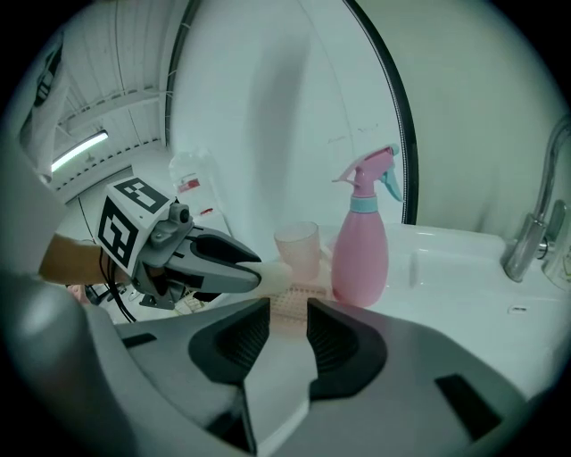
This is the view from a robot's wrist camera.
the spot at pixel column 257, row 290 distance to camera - 16.0 cm
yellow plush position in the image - not in this picture
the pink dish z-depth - 19.4 cm
